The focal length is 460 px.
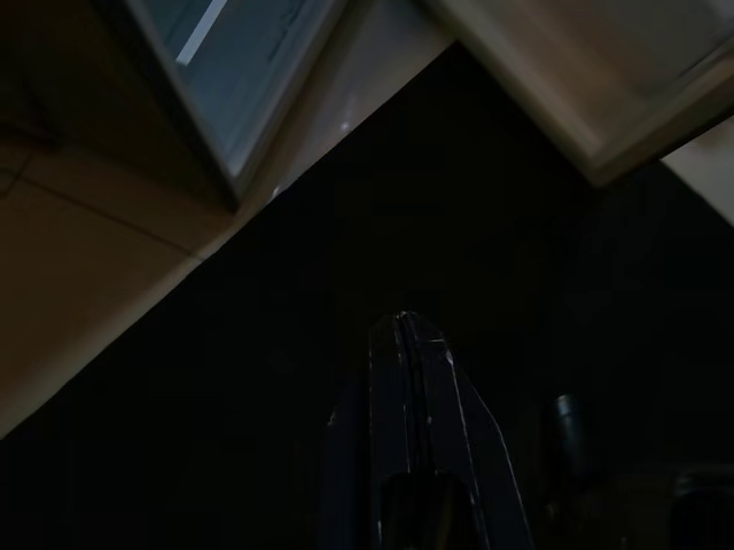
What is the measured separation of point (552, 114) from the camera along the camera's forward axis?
661 millimetres

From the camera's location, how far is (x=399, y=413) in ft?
0.239

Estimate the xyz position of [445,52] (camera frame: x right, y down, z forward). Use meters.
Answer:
(0.130, -0.373, 0.768)

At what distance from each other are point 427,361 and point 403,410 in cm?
1.2

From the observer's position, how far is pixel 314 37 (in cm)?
66.9

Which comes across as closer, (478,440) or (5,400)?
(478,440)

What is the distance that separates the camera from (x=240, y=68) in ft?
1.879

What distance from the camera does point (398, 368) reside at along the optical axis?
0.081 metres

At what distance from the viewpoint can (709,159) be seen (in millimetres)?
769

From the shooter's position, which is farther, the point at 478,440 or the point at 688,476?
the point at 688,476

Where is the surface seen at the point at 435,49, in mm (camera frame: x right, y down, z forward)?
(113, -377, 768)

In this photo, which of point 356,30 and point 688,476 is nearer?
point 688,476

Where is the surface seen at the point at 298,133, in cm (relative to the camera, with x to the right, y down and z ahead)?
(-10.8, -21.8, 71.2)

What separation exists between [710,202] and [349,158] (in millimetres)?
602

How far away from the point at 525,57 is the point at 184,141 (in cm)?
49.1

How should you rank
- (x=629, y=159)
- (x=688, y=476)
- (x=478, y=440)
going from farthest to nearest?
(x=629, y=159) → (x=688, y=476) → (x=478, y=440)

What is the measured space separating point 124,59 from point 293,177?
38.3cm

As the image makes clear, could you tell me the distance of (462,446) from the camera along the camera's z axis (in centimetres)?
6.9

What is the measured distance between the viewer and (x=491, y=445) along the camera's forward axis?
70mm

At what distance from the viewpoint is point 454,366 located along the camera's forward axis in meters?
0.082

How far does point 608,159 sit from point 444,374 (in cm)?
65.5

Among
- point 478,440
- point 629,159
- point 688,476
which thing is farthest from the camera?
point 629,159

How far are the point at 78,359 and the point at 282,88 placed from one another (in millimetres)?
469
